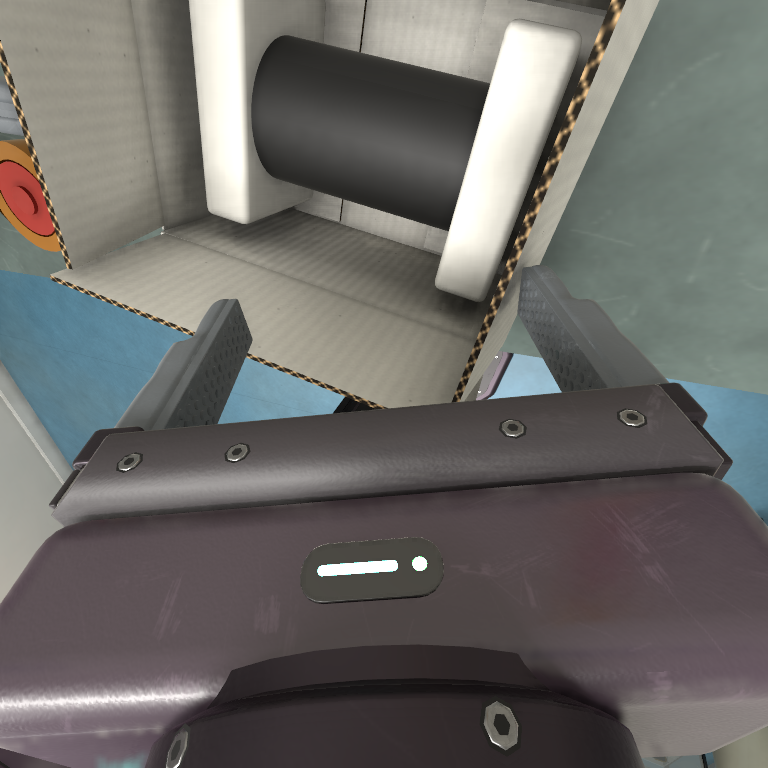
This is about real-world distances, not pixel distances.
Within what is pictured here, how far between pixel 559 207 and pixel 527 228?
0.06 metres

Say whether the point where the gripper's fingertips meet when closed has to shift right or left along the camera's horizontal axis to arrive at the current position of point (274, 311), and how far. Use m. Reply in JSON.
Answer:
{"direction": "left", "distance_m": 0.063}

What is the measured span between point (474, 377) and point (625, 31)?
0.411 feet

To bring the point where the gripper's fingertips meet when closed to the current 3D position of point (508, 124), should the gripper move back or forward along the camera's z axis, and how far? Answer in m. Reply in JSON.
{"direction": "forward", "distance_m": 0.040}

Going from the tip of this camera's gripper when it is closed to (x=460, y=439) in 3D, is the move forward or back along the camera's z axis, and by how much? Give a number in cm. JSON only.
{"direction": "back", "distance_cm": 9.0}

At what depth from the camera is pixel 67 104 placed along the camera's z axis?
19.7 centimetres

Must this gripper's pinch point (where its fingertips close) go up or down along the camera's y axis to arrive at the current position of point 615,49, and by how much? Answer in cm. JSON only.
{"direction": "up", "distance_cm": 6.5}

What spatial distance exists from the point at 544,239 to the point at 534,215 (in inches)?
2.15

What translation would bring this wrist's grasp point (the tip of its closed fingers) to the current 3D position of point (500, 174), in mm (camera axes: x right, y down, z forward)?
(64, -80, 53)

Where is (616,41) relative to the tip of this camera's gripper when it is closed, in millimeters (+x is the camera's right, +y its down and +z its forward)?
(66, -63, -50)

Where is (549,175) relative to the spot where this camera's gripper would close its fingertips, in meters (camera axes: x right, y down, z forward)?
(0.052, -0.032, -0.038)

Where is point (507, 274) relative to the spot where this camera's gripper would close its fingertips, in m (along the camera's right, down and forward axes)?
(0.046, -0.008, -0.018)

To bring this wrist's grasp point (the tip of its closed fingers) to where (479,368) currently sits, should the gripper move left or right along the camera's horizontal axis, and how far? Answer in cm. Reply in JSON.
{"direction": "right", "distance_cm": 4.6}

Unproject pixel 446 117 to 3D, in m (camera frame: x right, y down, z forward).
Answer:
(0.035, -0.147, 0.222)

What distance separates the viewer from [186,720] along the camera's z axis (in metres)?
0.04

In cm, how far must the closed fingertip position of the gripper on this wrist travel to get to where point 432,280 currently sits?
16.2

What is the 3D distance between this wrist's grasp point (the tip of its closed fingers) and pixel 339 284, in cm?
12.5

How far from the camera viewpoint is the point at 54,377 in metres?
2.35

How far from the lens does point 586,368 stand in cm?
10.6

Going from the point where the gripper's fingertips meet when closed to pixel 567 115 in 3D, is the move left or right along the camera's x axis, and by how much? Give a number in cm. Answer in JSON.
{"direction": "right", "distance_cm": 5.4}
